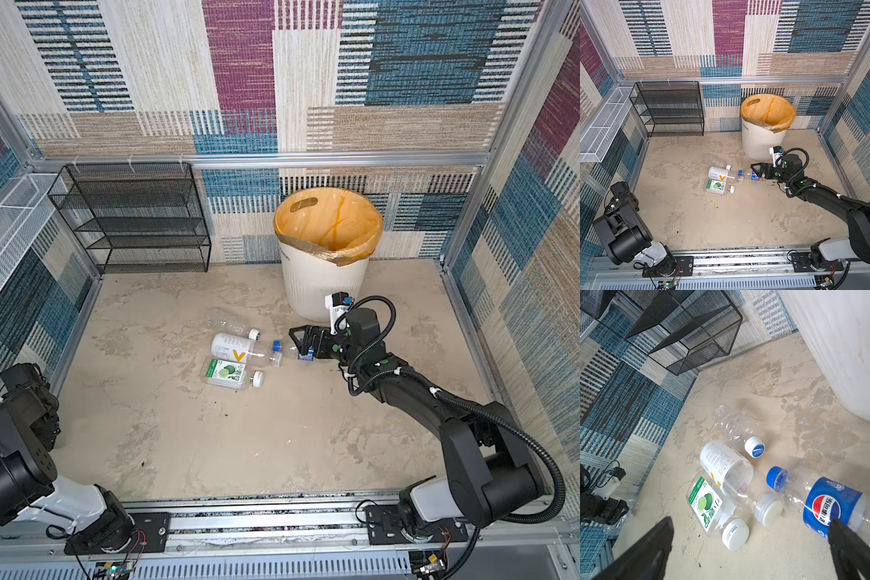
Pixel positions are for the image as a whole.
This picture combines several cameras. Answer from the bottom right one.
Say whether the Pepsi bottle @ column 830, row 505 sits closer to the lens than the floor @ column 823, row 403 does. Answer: yep
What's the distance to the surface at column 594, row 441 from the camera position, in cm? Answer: 64.0 centimeters
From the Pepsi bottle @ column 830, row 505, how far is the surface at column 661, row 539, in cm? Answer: 14.5 centimeters
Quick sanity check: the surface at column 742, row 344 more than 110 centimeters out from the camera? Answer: nope
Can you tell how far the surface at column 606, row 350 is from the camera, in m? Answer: 0.639 meters
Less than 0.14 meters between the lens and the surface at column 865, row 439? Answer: nope
